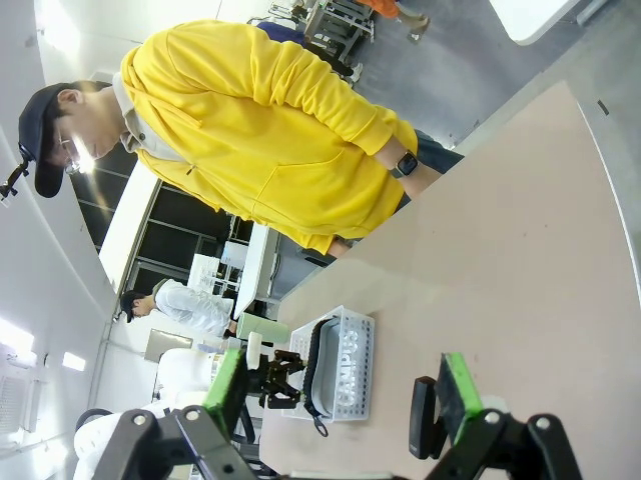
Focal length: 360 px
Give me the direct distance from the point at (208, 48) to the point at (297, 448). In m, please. 0.935 meters
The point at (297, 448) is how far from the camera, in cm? 83.1 centimeters
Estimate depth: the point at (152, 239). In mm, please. 5318 millimeters
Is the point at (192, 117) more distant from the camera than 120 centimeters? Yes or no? no
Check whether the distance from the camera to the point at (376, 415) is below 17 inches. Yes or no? no
